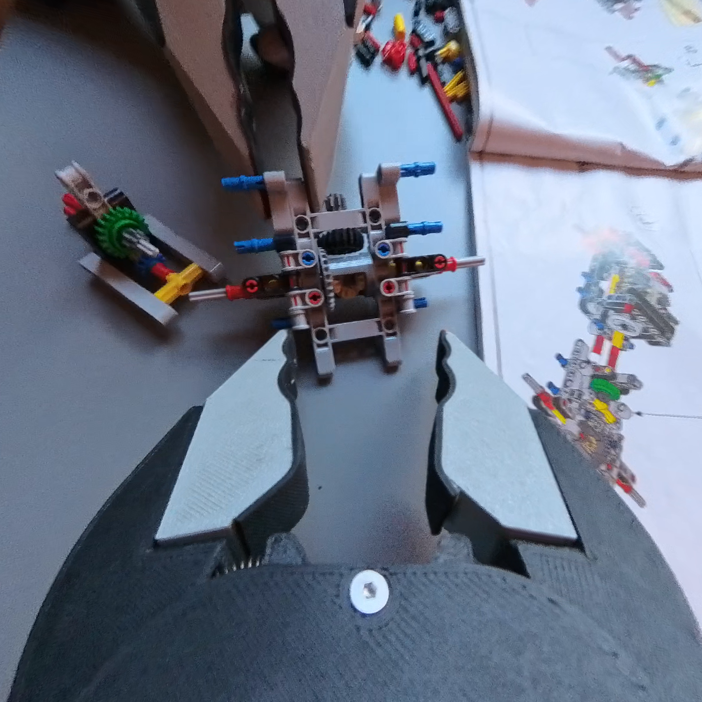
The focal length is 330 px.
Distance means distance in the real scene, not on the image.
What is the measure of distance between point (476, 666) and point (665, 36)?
39.8 cm

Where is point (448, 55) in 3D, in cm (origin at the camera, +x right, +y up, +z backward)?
(6.7, 20.1, -23.3)

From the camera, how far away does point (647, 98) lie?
21.4cm

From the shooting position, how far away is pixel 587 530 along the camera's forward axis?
0.192ft

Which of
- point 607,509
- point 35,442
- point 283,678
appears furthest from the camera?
point 35,442

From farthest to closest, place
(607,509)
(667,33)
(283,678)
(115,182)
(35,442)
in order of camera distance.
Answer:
(667,33)
(115,182)
(35,442)
(607,509)
(283,678)

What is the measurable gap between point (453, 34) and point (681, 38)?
0.554 ft

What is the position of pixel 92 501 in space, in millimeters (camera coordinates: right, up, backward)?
(-105, -62, -138)

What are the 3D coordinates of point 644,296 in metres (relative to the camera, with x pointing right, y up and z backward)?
(0.157, 0.029, -0.170)

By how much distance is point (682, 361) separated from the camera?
158mm

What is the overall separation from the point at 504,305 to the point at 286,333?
112 millimetres

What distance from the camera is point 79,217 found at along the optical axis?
0.144 meters

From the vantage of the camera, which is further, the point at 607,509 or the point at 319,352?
the point at 319,352

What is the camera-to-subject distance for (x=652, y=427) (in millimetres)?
147

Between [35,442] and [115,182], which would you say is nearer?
[35,442]

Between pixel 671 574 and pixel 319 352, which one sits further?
pixel 319 352

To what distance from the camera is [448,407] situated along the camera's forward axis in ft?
0.294

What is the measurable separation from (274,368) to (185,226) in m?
0.123

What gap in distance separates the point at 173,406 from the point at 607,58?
35.1cm

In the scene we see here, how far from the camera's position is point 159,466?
0.246 feet

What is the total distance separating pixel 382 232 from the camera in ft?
0.483

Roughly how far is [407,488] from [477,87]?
232mm

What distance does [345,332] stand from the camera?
15.5 cm
